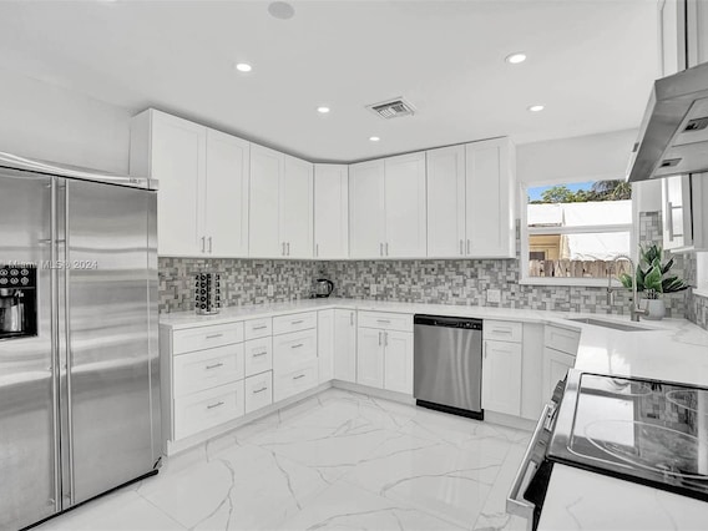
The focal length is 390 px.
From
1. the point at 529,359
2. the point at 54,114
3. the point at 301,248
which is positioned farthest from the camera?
the point at 301,248

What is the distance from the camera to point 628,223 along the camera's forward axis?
3540 mm

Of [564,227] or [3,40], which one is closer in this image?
[3,40]

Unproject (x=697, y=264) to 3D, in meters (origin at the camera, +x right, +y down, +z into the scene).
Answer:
(2.23, 0.00, 2.67)

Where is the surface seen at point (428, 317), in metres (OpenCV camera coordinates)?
(0.67, 0.47, 3.64)

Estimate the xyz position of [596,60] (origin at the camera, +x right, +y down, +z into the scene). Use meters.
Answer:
(1.38, -1.17, 2.32)

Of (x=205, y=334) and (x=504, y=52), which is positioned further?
(x=205, y=334)

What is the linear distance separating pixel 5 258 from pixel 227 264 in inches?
78.5

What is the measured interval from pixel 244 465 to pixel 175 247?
5.25 ft

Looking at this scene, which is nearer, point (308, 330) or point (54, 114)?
point (54, 114)

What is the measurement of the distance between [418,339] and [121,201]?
2644 millimetres

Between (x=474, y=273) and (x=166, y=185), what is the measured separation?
2.96 m

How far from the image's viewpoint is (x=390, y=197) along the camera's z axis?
13.7 ft

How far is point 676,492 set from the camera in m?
0.69

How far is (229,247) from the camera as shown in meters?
3.30

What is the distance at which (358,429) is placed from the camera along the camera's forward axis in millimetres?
3176

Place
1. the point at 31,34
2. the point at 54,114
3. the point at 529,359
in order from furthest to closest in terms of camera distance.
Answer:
the point at 529,359 > the point at 54,114 > the point at 31,34

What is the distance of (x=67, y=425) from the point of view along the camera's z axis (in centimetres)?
200

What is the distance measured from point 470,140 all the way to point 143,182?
9.23 feet

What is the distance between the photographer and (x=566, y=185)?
378cm

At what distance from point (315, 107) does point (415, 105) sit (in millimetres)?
739

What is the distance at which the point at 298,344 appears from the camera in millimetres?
3677

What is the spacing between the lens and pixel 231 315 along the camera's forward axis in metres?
3.10
